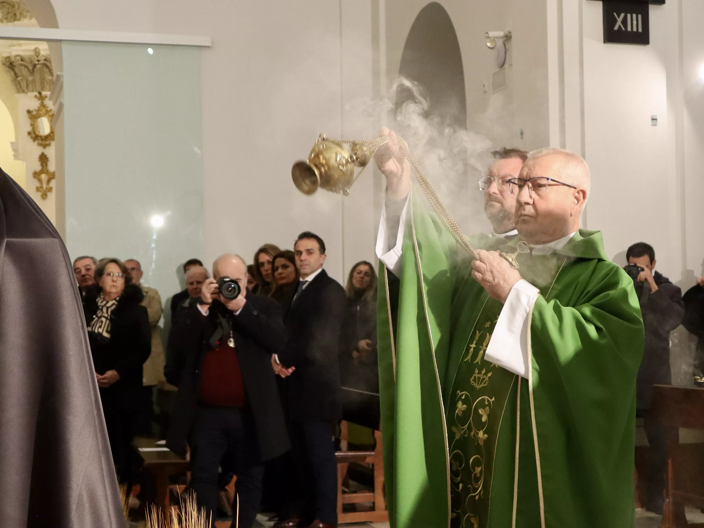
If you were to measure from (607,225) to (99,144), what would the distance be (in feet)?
16.0

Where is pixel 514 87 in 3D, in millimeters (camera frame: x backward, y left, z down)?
(-8337, -1227, -1331)

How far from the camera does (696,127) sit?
778 centimetres

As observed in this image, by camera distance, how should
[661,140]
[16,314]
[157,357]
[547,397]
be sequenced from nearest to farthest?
[16,314], [547,397], [661,140], [157,357]

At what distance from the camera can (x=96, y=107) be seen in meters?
10.3

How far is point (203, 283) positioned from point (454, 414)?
4.00m

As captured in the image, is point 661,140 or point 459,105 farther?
point 459,105

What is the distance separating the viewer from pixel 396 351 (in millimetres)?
3008

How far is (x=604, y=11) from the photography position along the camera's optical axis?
767 cm

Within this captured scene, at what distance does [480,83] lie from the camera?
897 cm

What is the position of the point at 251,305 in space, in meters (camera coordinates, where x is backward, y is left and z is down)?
(-6.53, 0.59, 0.24)

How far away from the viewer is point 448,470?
2913mm

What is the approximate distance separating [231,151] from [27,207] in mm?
8950

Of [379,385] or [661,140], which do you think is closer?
[379,385]

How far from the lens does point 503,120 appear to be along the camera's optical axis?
856cm

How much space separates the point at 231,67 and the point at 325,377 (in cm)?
480

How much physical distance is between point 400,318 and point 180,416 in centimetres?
380

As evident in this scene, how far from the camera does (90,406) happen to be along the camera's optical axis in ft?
6.42

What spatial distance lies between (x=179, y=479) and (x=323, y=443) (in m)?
1.08

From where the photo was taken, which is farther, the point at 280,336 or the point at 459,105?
the point at 459,105

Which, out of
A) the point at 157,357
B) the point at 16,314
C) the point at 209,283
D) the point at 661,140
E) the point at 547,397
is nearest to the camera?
the point at 16,314

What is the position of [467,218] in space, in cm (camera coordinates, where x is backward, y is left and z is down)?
(-416, -44, -17)

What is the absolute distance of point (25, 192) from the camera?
6.23 ft
